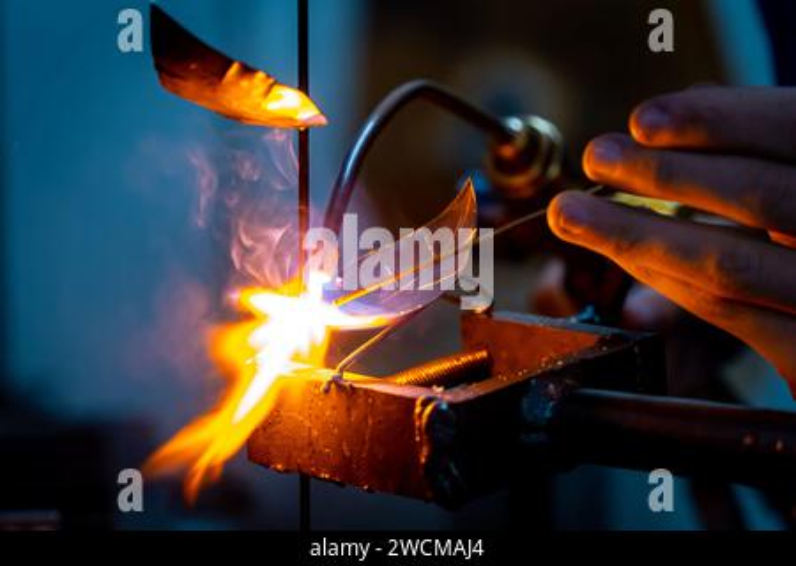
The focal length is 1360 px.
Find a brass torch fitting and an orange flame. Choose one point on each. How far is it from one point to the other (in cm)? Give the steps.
Brass torch fitting: pixel (526, 158), depth ~ 51.1 cm
Orange flame: pixel (255, 374), depth ~ 40.7 cm
Offset in the image plane ~ 11.7 cm
Depth offset = 51.1 - 40.7 = 10.4 cm
Straight-line distance = sqrt(offset in the image plane**2 + depth offset**2) = sqrt(11.7**2 + 10.4**2) = 15.7 cm
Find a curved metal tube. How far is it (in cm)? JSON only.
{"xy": [384, 119], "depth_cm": 40.9}
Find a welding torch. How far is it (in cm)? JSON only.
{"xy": [512, 183], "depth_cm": 52.0}
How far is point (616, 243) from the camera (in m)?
0.409
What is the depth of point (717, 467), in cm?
35.4
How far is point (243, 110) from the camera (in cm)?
39.0
